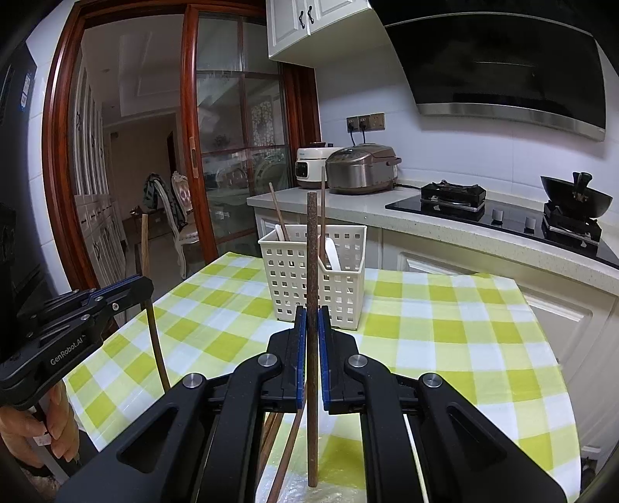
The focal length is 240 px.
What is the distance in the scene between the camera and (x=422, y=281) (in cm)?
47.7

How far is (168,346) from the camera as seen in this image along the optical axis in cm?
33.9

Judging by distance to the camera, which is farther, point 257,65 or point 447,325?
point 257,65

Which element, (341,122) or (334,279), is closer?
(334,279)

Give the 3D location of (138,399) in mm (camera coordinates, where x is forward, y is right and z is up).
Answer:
(229, -249, -206)

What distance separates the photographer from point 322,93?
1.297 m

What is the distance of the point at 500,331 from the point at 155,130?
5.910 m

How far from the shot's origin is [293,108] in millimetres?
1359

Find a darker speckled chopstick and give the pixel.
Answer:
[312, 248]

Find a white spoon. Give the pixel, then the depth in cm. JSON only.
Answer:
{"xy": [332, 254], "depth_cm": 37.4}

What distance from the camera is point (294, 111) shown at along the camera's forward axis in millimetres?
1368

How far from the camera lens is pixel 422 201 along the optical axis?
0.741 meters

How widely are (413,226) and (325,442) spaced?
530 millimetres

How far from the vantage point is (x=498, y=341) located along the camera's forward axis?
27.6 centimetres

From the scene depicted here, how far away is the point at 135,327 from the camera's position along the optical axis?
383mm

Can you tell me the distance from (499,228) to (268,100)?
1.446 metres

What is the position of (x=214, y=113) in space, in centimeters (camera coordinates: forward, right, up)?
(107.4, -53.7, 79.1)

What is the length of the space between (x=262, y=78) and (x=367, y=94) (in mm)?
671

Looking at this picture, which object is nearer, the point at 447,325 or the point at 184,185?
the point at 447,325
